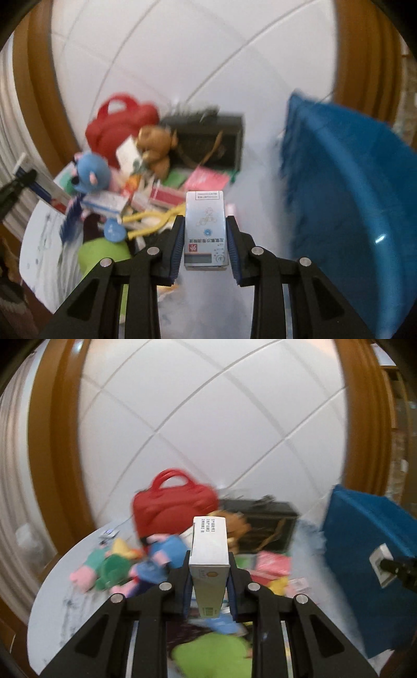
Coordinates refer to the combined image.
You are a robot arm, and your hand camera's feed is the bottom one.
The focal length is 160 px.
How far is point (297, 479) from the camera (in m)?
0.71
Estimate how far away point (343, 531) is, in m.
0.36
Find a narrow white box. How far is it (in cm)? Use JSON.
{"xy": [209, 547], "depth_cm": 9.6}
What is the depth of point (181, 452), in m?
0.65
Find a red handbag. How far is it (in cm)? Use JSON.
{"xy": [172, 506], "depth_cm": 46.7}
